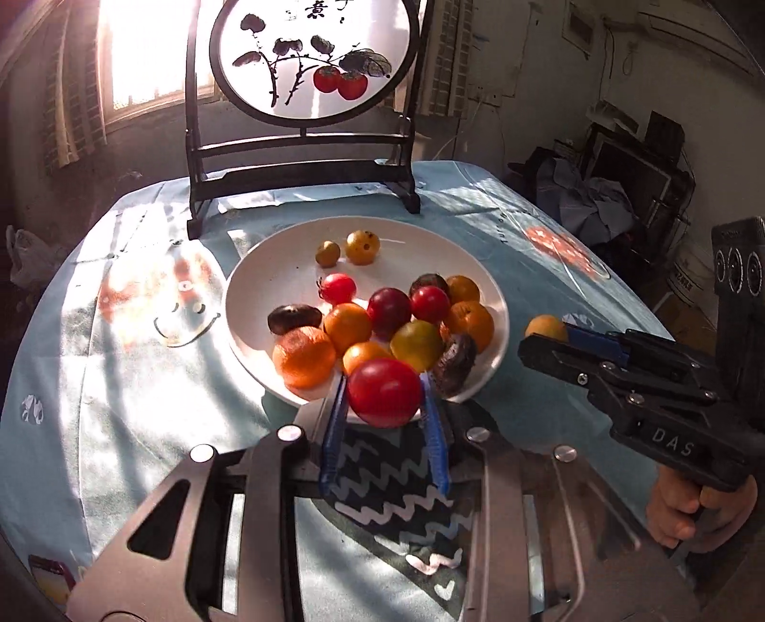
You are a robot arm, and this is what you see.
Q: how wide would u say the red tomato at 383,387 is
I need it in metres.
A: 0.028 m
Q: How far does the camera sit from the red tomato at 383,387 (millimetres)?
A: 104 mm
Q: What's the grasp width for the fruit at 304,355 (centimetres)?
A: 4.3 cm
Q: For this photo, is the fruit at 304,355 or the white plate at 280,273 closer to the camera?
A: The fruit
